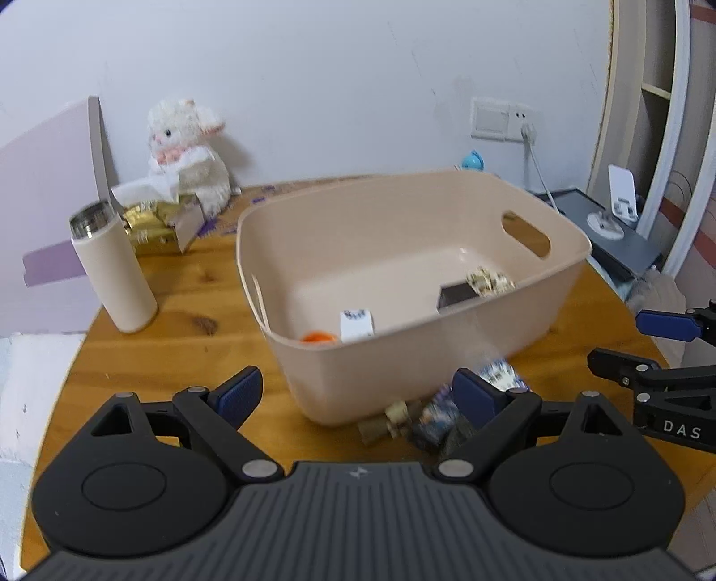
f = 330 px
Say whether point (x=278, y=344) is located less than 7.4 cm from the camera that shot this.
No.
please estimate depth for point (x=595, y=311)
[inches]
13.7 in.
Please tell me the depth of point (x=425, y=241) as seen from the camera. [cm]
41.4 cm.
